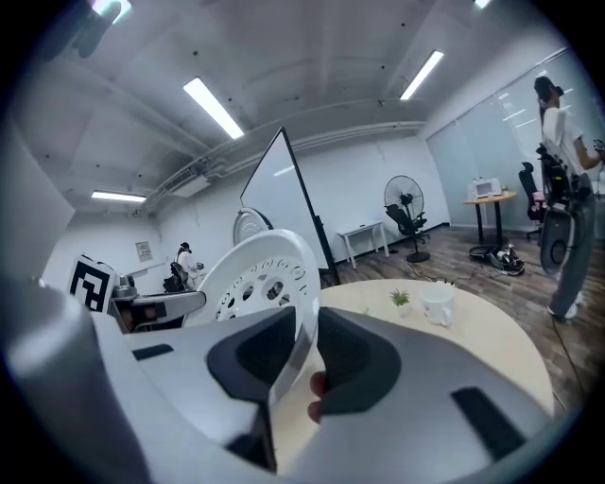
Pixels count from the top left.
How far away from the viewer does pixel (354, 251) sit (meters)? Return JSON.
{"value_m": 3.246}
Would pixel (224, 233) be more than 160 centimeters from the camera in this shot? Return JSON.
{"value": true}
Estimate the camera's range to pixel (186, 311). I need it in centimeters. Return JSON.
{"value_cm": 14.9}
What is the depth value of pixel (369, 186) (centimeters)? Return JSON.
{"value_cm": 308.0}
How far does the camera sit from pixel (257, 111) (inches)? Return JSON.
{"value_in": 88.2}
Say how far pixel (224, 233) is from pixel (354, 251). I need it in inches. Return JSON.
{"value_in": 126.1}
